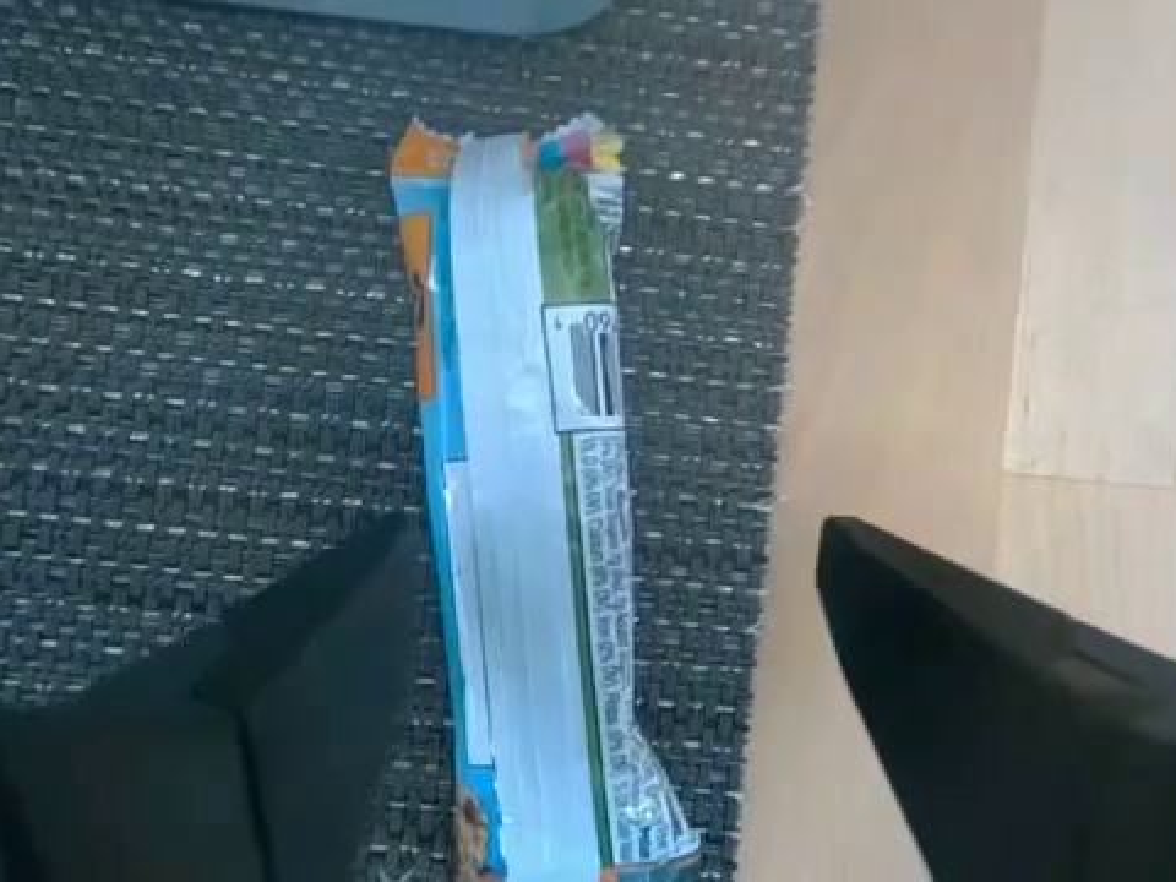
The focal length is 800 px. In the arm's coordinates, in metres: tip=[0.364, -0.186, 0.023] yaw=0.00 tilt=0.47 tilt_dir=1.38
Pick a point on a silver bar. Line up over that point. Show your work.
Silver bar: pixel (525, 493)
Going straight down, the gripper lands at: (611, 570)
Gap right in the picture ≈ -0.012 m
Gap up in the picture ≈ 0.011 m
Picture right, in the arm's axes = (cos(yaw), sin(yaw)) = (cos(0.00), sin(0.00)) = (1.000, 0.000)
Picture up, in the arm's axes = (-sin(yaw), cos(yaw)) = (0.000, 1.000)
Move = gap right · picture right + gap up · picture up = -0.012 · (1.000, 0.000) + 0.011 · (0.000, 1.000) = (-0.012, 0.011) m
Goal = tip + move = (0.364, -0.186) + (-0.012, 0.011) = (0.352, -0.175) m
Length of the move = √((-0.012)² + 0.011²) = 0.016 m
Lined up before moving (within 0.02 m)? 0.016 < 0.02, so yes
